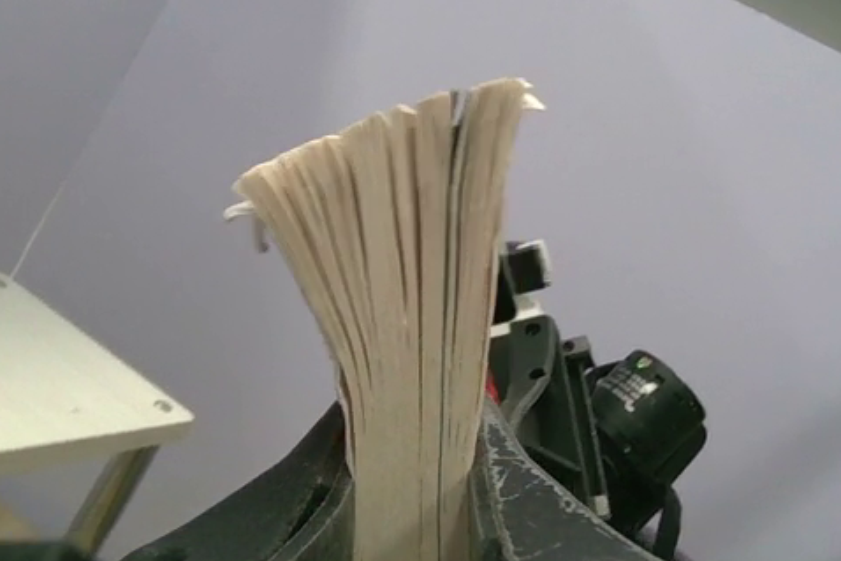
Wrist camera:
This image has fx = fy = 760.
hand lateral shift for the book ... left 3 mm
